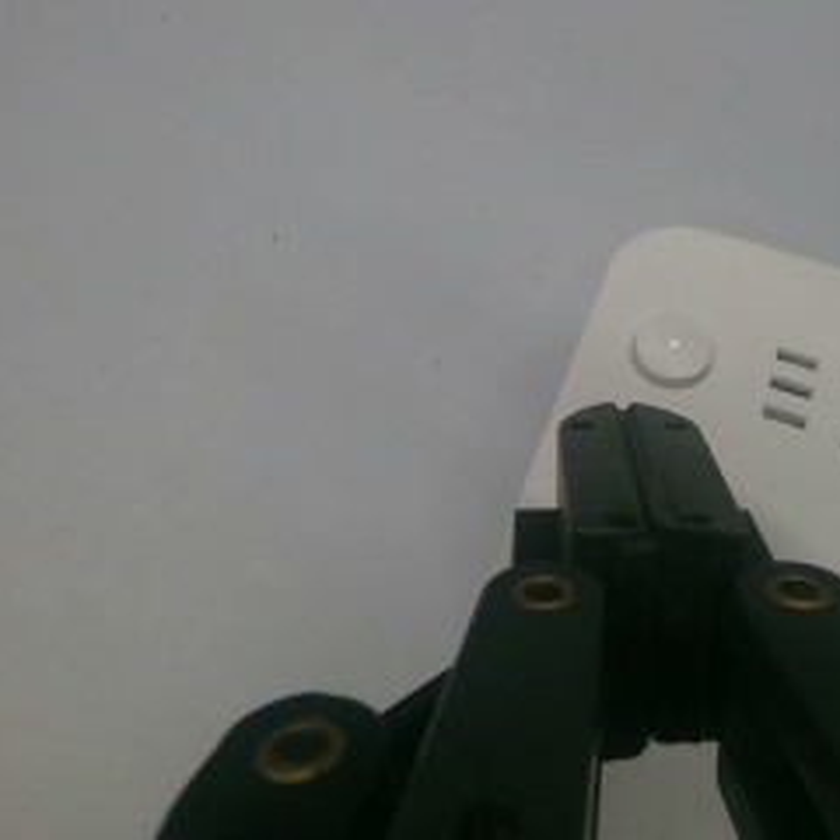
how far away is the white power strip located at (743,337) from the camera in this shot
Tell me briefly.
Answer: The white power strip located at (743,337) appears at a camera distance of 5 inches.
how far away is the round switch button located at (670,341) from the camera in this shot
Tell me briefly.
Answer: The round switch button located at (670,341) appears at a camera distance of 5 inches.
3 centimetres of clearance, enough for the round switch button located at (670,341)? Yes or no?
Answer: Yes.
